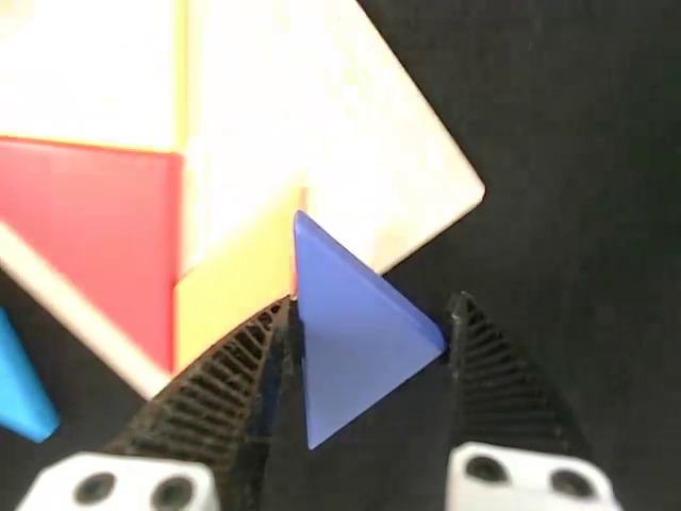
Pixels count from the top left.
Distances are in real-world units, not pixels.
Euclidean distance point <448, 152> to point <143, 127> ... 8.6 cm
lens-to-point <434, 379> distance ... 17.1 cm
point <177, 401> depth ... 9.2 cm
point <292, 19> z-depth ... 12.8 cm
